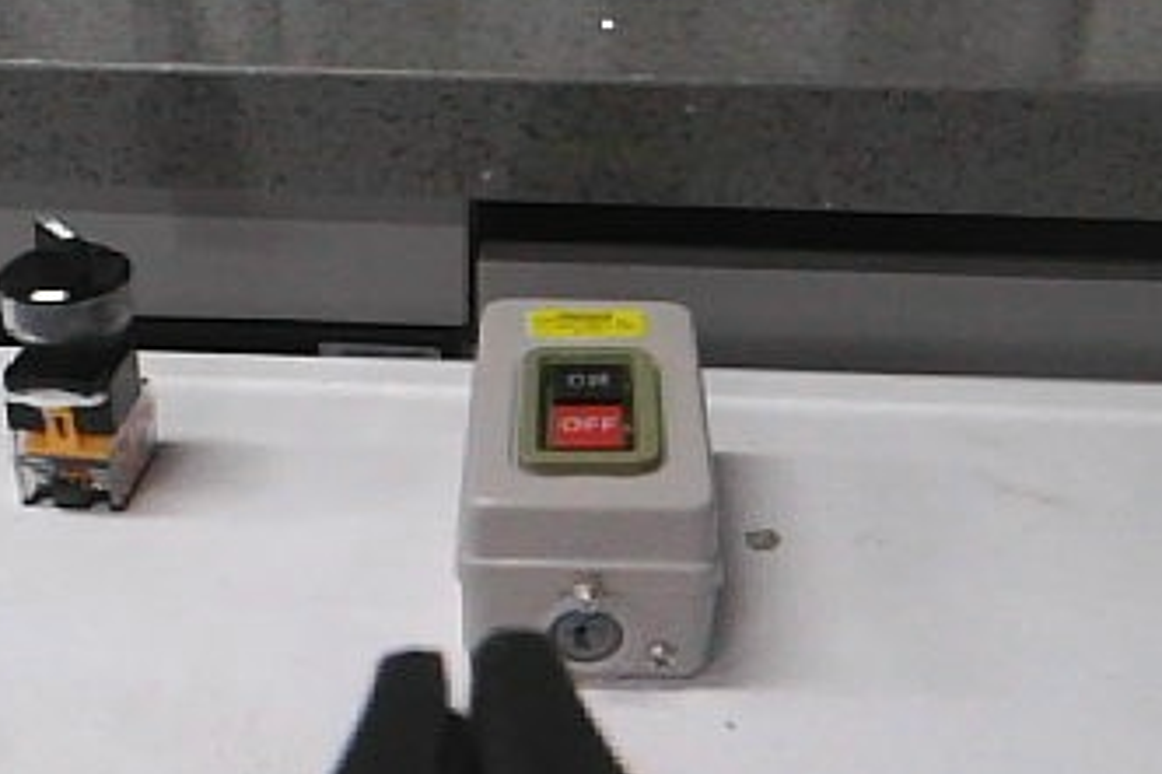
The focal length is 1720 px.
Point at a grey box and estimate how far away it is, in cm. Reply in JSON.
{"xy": [596, 488], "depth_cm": 38.2}
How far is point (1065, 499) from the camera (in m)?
0.469
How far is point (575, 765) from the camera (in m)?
0.093
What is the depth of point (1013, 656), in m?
0.406
